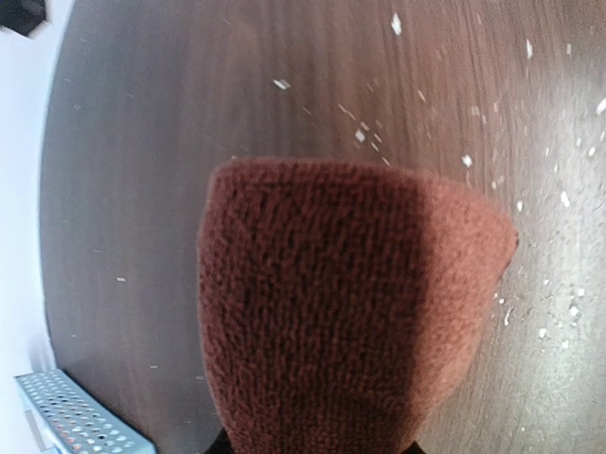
- nearest pick (the point at (218, 121), the point at (41, 286)): the point at (218, 121)
- depth at the point at (123, 146): 230 millimeters
- the point at (172, 382) depth estimate: 215 millimeters
- how much farther the point at (544, 152) is than the point at (339, 416): 43 millimeters
- depth reading for the point at (67, 334): 321 millimeters
- 3D distance between the point at (339, 416) and the point at (41, 286): 527 millimeters
